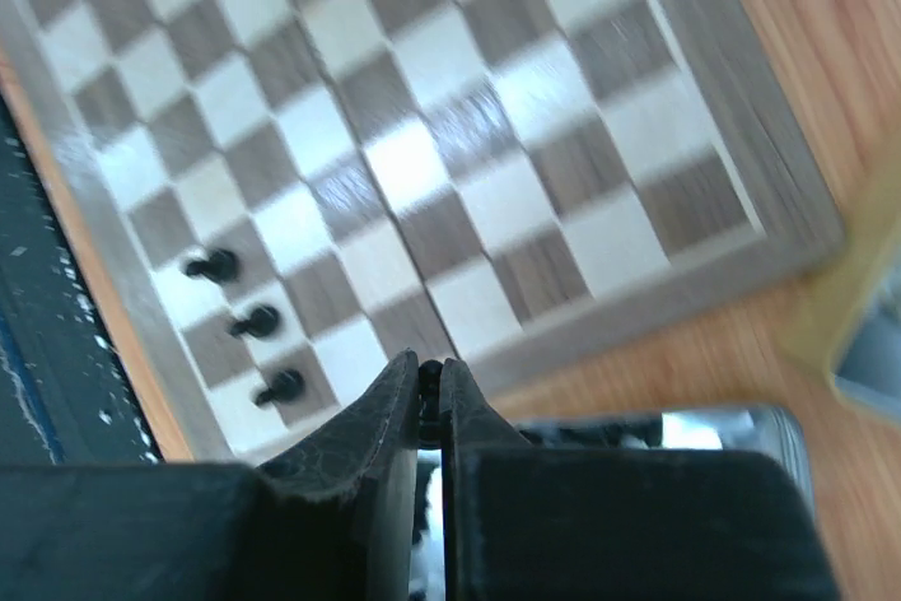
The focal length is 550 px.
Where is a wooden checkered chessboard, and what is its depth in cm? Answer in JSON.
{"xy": [471, 178], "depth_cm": 21.2}
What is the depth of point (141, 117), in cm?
24.5
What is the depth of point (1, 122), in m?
0.296
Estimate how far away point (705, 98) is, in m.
0.189
